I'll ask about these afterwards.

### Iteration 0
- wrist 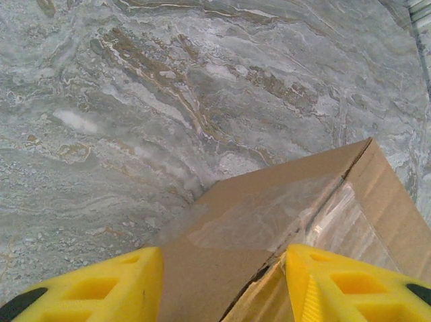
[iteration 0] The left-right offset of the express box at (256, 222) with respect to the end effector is 0.6 inches to the right.
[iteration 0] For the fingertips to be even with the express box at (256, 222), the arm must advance 1.2 inches.

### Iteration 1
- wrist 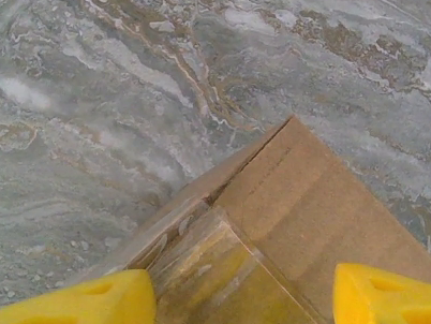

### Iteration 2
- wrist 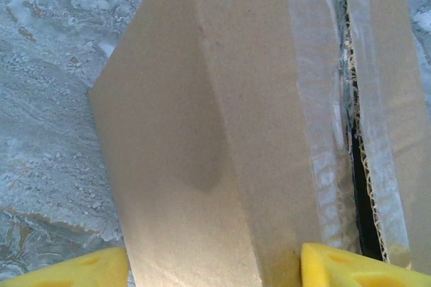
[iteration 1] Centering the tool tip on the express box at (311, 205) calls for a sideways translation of 0.8 inches to the right.
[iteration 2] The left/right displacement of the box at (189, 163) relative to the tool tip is 0.3 inches to the left.

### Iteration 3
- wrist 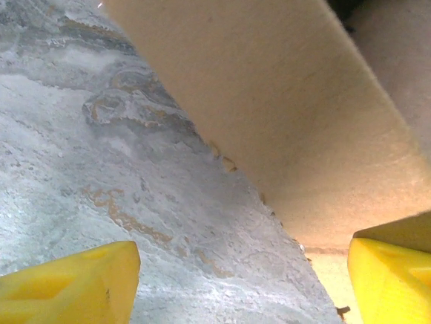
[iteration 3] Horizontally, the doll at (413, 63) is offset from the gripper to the right.

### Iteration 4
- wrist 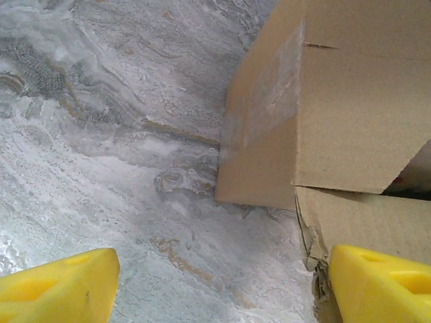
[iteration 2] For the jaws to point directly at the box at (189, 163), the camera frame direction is up.
